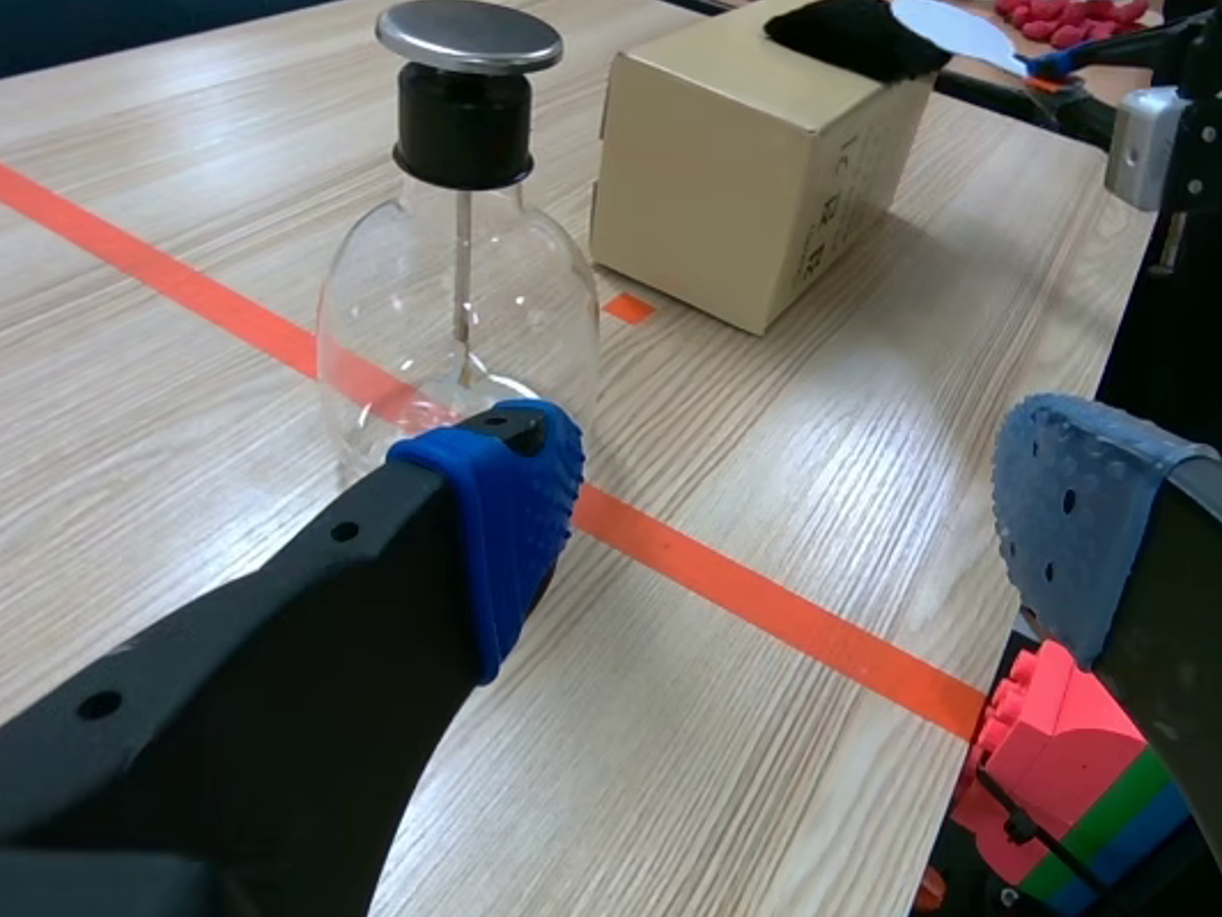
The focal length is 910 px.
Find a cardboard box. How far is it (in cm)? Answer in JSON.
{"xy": [752, 155], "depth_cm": 37.1}
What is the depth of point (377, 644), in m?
0.09
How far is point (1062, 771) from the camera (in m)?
0.25
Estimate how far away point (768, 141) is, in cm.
36.4
